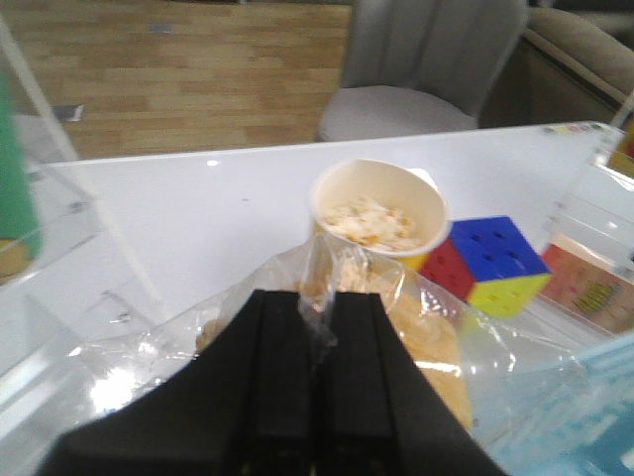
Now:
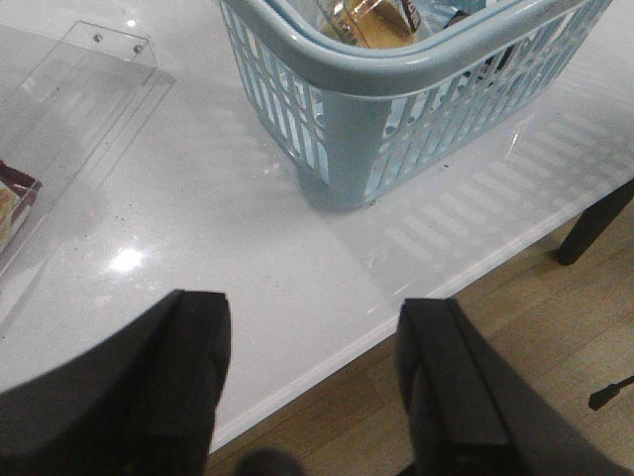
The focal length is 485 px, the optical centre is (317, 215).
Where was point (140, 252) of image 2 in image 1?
out of view
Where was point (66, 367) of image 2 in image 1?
on the gripper
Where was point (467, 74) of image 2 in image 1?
out of view
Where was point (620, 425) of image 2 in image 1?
out of view
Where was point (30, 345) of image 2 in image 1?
out of view
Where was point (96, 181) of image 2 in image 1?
out of view
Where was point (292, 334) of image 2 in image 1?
out of view
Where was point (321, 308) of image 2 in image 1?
out of view
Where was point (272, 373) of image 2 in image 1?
out of view
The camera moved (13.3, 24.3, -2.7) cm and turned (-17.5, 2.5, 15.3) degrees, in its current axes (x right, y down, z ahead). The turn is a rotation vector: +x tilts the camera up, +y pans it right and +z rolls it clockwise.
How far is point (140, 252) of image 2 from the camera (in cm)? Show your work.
Match in image 1: out of view, so can't triangulate
Estimated depth ≈ 38.2 cm
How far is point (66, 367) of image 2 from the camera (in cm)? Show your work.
Match in image 1: it moves with the camera, so can't triangulate
Estimated depth ≈ 8.0 cm
